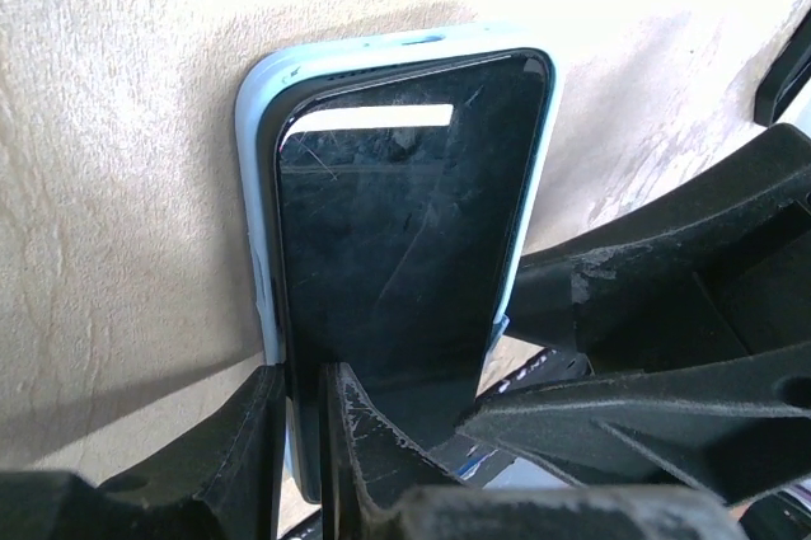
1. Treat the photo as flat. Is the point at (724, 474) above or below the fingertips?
In the photo, the point at (724, 474) is below the fingertips.
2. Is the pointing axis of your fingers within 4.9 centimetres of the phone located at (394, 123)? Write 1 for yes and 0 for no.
0
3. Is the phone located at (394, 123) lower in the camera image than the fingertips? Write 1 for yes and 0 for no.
0.
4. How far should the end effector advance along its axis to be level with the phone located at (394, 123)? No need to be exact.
Looks like 2 centimetres.
